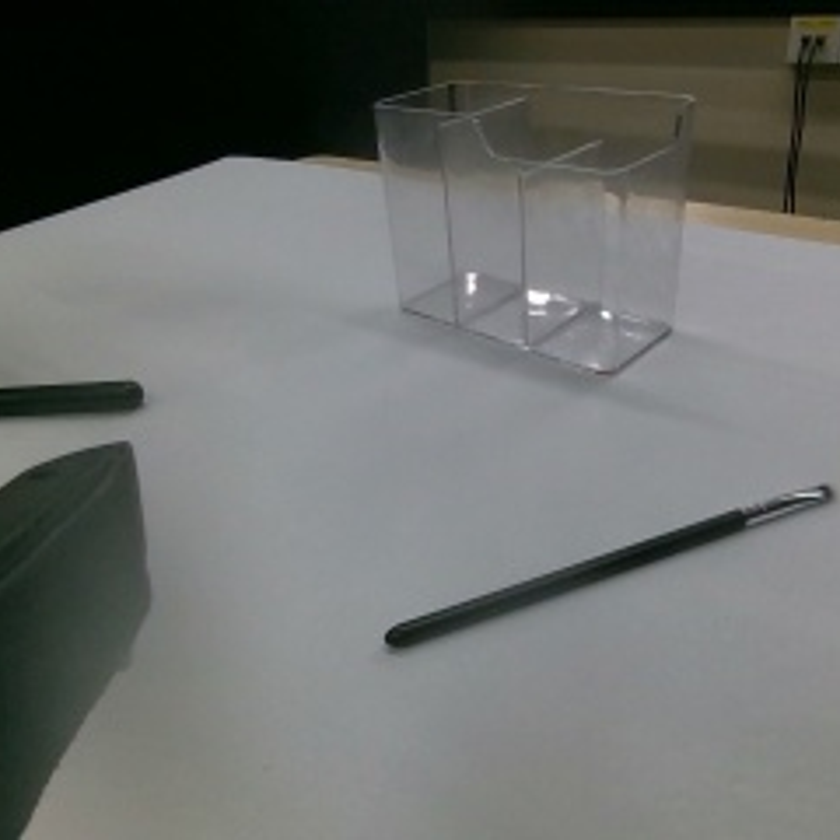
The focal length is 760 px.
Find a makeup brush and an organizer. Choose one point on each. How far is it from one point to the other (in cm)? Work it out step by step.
Makeup brush: at (82, 397), depth ≈ 32.0 cm
Organizer: at (533, 169), depth ≈ 29.0 cm
Offset in the image plane ≈ 20.6 cm
Depth offset = 32.0 - 29.0 = 3.0 cm
Total distance = √(offset in the image plane² + depth offset²) = √(20.6² + 3.0²) = 20.8 cm
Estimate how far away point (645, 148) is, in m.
0.312
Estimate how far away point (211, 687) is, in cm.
20.0
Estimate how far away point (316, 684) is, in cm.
19.8
